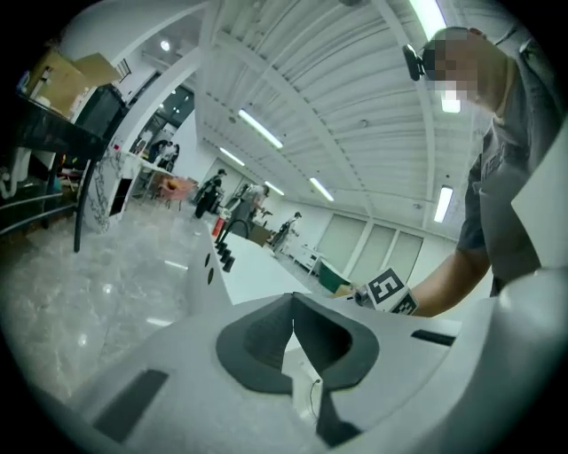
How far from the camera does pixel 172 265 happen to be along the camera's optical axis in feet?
3.898

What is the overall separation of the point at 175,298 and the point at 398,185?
13.142 ft

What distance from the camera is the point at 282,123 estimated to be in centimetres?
250.7

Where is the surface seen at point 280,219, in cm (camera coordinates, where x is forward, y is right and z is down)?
(631.2, -31.3, -34.8)

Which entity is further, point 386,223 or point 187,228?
point 386,223

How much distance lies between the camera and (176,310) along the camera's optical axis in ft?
2.445

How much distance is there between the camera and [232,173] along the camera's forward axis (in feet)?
18.708

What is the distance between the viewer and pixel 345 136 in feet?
6.759

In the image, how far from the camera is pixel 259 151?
424.6 cm

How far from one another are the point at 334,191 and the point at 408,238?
9.288 ft

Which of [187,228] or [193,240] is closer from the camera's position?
[193,240]

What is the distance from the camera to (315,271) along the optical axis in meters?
4.633

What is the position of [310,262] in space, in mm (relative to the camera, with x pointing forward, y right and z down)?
(4669, 810, 1296)

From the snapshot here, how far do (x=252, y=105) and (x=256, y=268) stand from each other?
323.3 centimetres

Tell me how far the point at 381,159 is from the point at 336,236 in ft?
10.930

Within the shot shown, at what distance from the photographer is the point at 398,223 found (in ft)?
11.329

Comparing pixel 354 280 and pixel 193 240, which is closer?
pixel 193 240

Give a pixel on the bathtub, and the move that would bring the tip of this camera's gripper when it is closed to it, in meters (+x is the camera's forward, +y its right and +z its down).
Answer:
(252, 275), offset (0.731, -0.239, 0.268)
